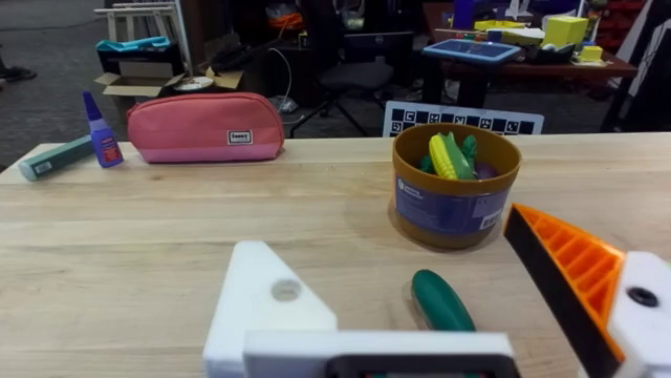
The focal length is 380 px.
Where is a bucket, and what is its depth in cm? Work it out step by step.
Pixel: (448, 209)
Edges: (394, 186), (511, 186)
Size in the image = 511 - 394 = 117 px
Real size ≈ 11.9 cm
Depth = focal length * real size / size in the image = 380 * 11.9 / 117 = 38.6 cm
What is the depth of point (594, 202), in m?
0.508
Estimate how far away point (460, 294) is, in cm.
38.0
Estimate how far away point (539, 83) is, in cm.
367.3
